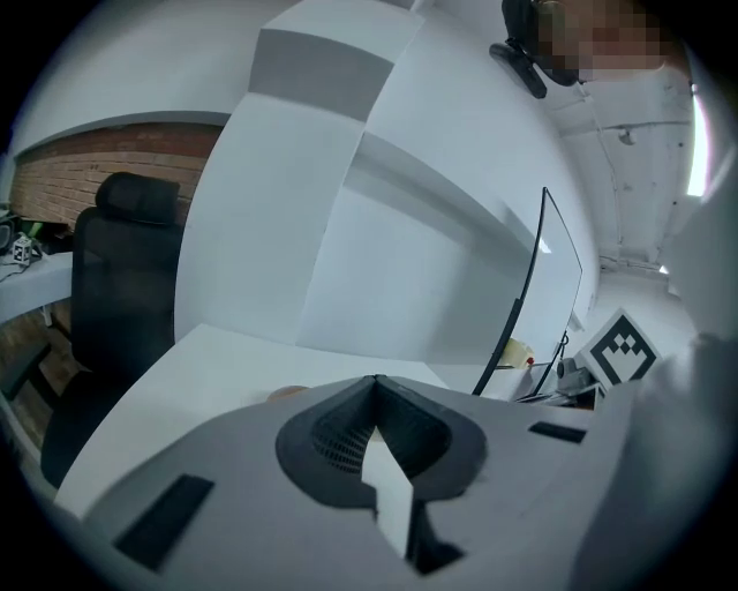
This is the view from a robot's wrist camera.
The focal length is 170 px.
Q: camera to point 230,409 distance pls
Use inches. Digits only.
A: 8.5
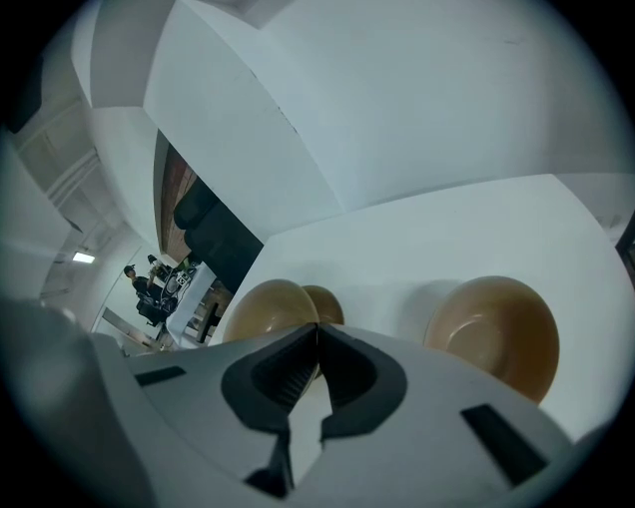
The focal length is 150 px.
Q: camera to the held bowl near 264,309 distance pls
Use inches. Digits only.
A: 6.0
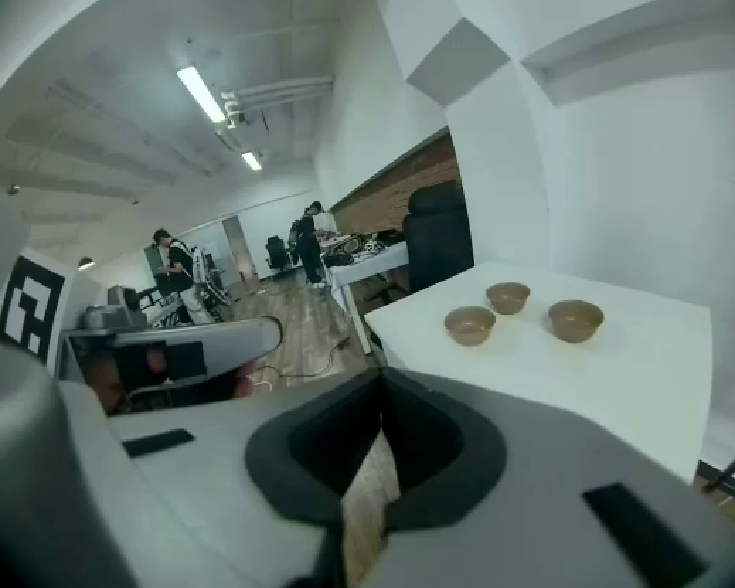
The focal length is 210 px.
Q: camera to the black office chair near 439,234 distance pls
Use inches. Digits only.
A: 45.7
